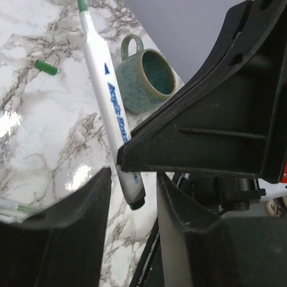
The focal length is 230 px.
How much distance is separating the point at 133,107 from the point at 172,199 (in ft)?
1.152

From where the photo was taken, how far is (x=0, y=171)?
28.0 cm

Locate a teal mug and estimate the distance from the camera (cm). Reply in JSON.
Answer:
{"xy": [144, 75], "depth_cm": 38.4}

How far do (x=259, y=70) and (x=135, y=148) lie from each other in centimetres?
7.6

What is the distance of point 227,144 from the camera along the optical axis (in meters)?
0.136

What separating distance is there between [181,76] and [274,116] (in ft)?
1.919

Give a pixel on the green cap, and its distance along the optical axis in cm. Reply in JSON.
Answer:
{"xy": [45, 67], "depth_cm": 35.4}

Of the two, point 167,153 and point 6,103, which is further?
point 6,103

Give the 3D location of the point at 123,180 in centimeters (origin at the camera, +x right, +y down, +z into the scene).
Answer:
(-1.1, 2.1, 13.1)

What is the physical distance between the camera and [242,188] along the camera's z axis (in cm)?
41.5

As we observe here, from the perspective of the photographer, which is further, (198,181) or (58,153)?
(198,181)

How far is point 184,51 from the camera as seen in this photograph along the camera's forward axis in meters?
0.629

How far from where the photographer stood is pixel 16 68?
0.330 metres

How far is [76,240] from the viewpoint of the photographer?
0.077 m

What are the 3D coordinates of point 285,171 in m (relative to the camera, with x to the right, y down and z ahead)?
(0.076, 0.015, 0.124)

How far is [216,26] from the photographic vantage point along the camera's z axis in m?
0.563

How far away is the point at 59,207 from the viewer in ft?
0.287

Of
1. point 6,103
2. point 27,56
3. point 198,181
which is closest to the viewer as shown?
point 6,103

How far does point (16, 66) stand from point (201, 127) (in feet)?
1.014
